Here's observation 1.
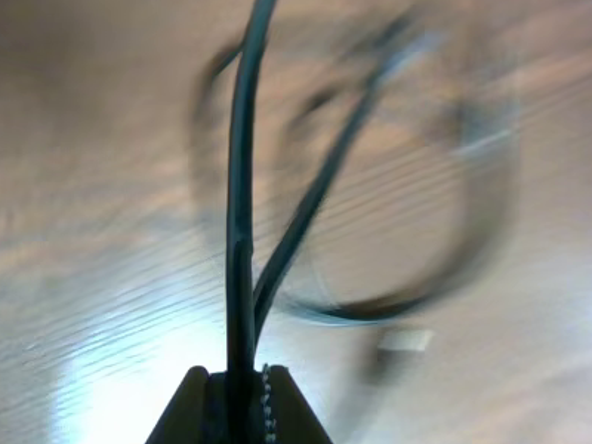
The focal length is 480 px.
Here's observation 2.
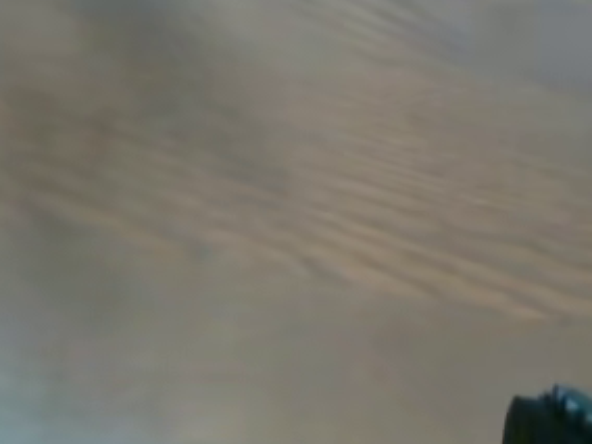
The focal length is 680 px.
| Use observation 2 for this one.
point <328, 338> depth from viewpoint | 45.2 centimeters |
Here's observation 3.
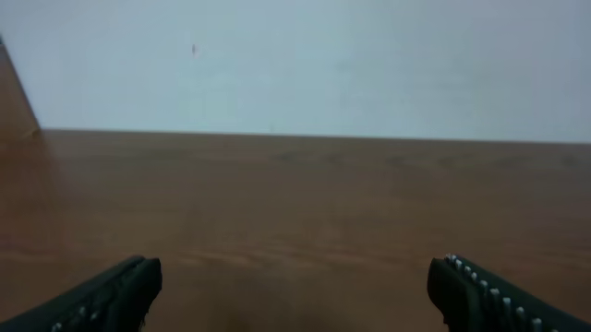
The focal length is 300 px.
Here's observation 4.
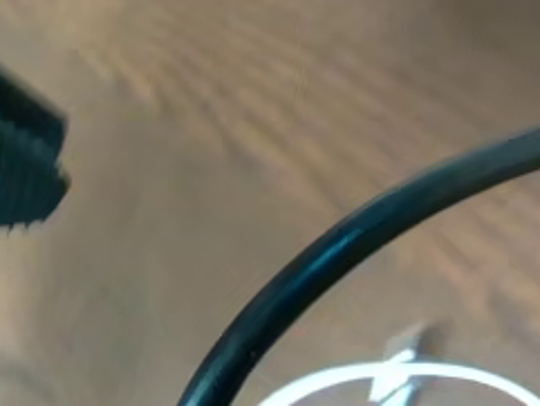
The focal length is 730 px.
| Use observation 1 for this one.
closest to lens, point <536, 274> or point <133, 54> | point <133, 54> |
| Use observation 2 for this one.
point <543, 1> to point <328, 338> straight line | 36.3 centimeters |
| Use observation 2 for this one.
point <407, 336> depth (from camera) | 47.8 centimeters |
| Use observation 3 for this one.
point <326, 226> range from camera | 38.3 centimeters |
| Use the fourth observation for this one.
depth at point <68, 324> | 44.6 centimeters |
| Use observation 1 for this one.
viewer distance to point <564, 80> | 31.6 centimeters |
